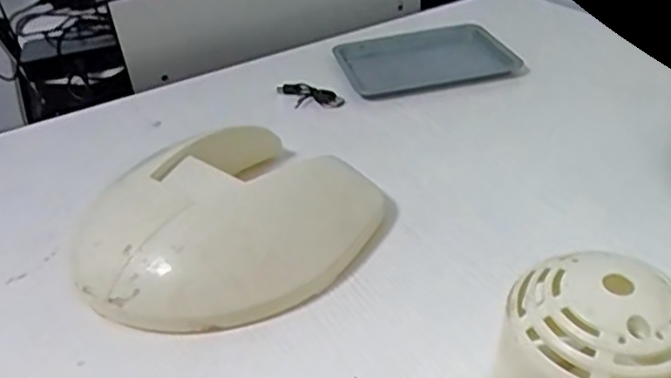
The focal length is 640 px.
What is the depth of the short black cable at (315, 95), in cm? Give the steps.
Edges: (276, 87), (345, 102)
Real span ≈ 6.7 cm
Apparent span = √((345 − 276)² + (102 − 87)²) = 71 px
Distance = focal length × real span / apparent span = 640 × 6.7 / 71 = 60.4 cm
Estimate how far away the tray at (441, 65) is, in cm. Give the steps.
Edges: (343, 73), (505, 46)
Real span ≈ 17.3 cm
Apparent span = √((505 − 343)² + (73 − 46)²) = 164 px
Distance = focal length × real span / apparent span = 640 × 17.3 / 164 = 67.5 cm
